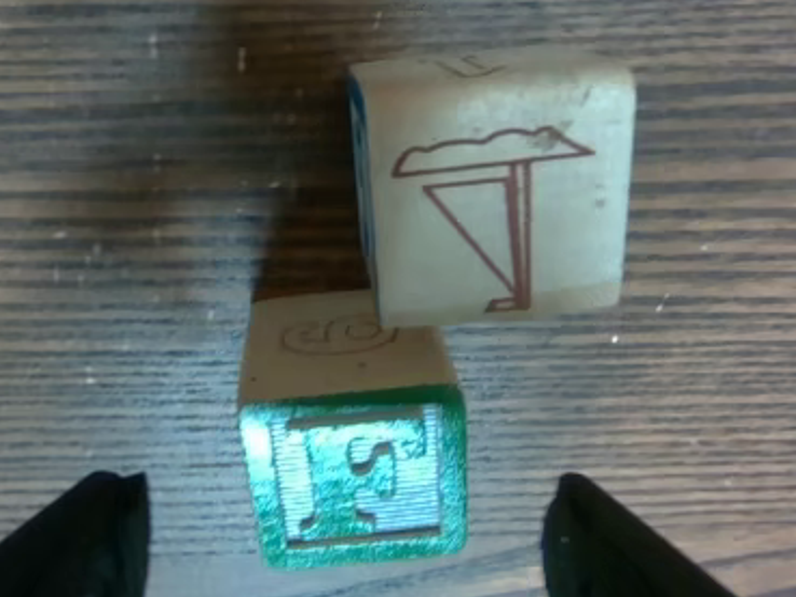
(1) To reach the red drawing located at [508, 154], does the green-faced cube located at [350, 401] need to go left or right, judging by the image?
Solution: right
(2) Which way does the green-faced cube located at [350, 401] have to go in the picture to reach the red drawing? Up or down?
Solution: up
